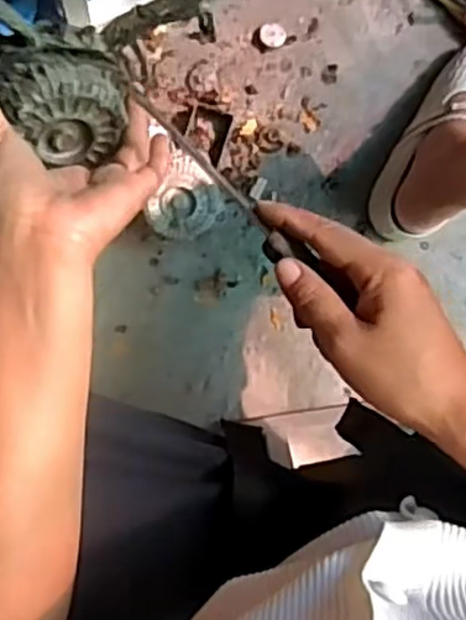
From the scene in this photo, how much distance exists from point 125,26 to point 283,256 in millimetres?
174

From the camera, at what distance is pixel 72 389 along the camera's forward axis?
0.41m

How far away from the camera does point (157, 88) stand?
2.879ft

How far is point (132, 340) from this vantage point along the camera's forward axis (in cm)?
87.7

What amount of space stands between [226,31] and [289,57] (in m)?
0.08

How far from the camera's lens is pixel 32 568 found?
38.4 cm

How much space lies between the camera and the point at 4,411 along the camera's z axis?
0.39 meters

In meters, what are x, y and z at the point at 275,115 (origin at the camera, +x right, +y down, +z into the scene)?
(0.046, -0.219, 0.887)

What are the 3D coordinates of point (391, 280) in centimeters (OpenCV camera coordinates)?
(8.1, -1.5, 40.8)

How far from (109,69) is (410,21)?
1.819 feet

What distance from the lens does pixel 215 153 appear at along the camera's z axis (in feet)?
2.87

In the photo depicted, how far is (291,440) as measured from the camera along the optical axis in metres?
0.86

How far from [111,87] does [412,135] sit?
0.47 meters

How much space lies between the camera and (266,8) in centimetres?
89.1

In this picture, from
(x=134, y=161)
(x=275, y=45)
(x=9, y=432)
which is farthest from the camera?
(x=275, y=45)

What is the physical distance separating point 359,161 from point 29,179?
0.55m

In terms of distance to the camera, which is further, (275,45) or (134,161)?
(275,45)

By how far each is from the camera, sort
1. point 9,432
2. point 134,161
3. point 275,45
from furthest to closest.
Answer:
1. point 275,45
2. point 134,161
3. point 9,432

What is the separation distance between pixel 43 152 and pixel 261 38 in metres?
0.48

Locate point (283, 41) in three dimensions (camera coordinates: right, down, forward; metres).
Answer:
(0.056, -0.304, 0.889)

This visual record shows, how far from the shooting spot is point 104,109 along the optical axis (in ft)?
1.56
